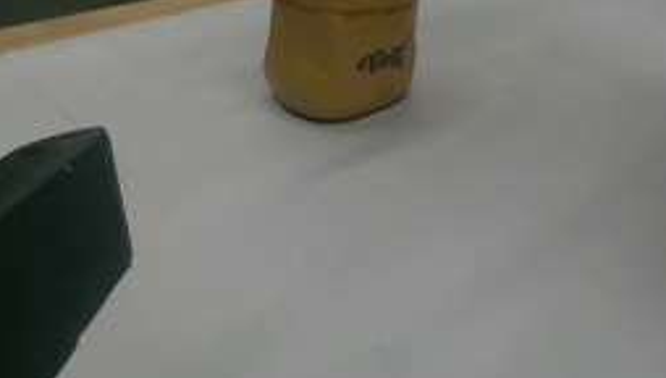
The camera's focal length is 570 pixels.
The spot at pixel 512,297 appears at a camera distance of 20.4 centimetres.
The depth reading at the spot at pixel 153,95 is 32.8 centimetres.
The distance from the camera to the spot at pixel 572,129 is 30.6 centimetres.
